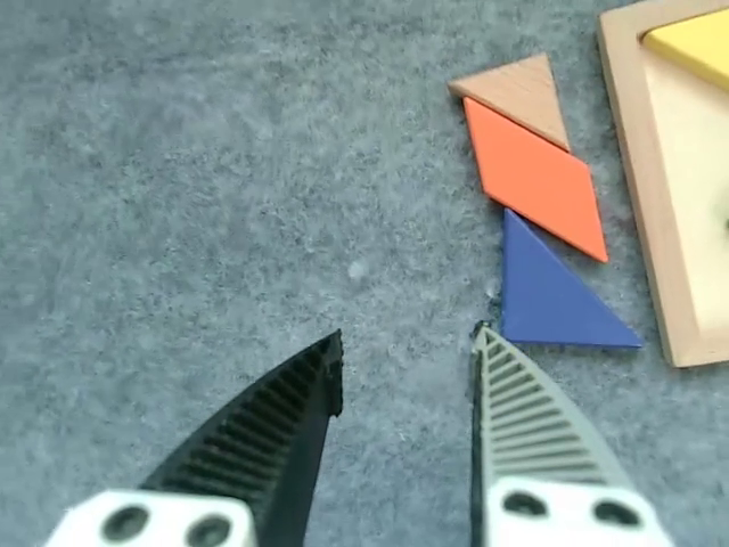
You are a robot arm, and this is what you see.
Of the spot at [63, 391] and the spot at [694, 336], the one in front from the camera's view is the spot at [694, 336].
The z-distance from the camera to the spot at [429, 344] is 19.8cm.
Along the camera's viewing axis, the spot at [399, 231] is 19.7cm out.
By my estimate, the spot at [382, 73] is 19.4cm from the camera.
